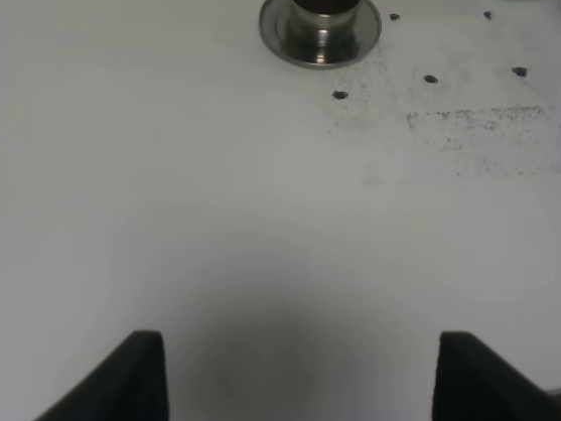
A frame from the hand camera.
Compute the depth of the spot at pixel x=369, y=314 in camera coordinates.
35.8cm.

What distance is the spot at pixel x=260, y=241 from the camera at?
38.0cm.

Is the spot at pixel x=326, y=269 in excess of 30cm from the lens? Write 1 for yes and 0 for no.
1

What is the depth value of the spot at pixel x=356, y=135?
42.6cm.

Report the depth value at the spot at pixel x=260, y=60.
45.9cm.

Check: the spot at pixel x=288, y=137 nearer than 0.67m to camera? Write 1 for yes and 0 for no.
1

